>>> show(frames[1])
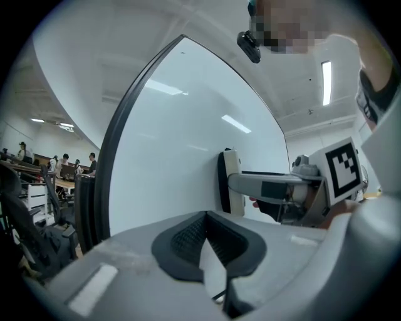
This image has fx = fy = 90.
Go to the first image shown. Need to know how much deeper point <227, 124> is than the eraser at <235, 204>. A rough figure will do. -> I'd say 8 cm.
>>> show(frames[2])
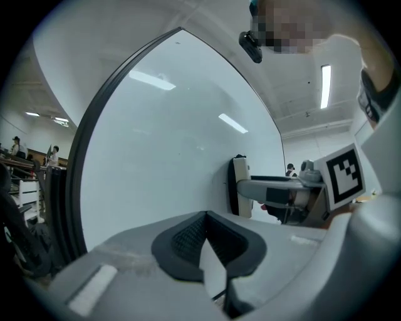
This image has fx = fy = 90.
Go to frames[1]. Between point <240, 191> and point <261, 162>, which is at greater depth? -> Point <261, 162> is further.
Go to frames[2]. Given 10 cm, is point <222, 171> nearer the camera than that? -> No.
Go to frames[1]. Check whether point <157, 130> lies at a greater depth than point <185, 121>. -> No.
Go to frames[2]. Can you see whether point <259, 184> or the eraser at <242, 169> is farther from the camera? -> the eraser at <242, 169>
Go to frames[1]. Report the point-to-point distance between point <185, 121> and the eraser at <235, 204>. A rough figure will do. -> Just about 16 cm.
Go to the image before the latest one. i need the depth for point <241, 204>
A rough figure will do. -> 13 cm, roughly.
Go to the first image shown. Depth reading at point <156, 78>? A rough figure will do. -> It's about 12 cm away.
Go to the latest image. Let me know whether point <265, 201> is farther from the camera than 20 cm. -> No.
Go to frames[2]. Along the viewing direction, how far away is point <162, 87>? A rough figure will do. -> Somewhere near 11 cm.
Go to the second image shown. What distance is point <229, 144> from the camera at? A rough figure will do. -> 20 cm, roughly.
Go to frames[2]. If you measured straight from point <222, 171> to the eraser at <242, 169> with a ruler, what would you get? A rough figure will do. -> I'd say 4 cm.
